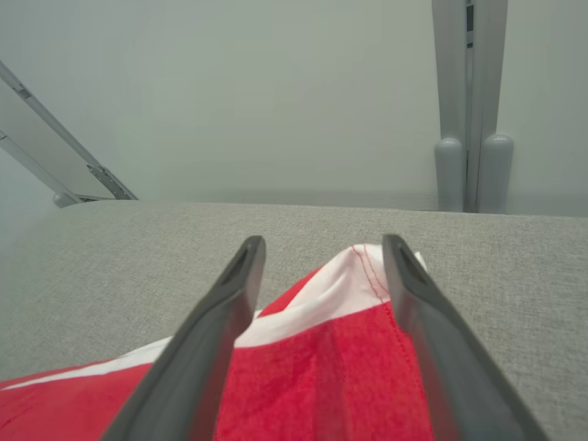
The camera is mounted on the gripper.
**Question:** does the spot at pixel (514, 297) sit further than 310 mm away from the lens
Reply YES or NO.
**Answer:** NO

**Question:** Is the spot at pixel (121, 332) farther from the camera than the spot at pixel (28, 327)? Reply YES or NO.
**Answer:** NO

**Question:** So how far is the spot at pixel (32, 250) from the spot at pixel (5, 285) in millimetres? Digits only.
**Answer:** 47

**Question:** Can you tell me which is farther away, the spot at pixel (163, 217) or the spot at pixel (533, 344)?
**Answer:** spot at pixel (163, 217)

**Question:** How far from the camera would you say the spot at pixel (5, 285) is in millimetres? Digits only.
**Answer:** 318

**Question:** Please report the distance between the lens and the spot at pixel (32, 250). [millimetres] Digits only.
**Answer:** 352

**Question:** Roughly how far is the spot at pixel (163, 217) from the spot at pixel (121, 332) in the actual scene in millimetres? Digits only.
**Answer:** 129

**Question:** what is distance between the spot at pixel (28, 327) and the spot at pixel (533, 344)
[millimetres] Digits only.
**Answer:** 355

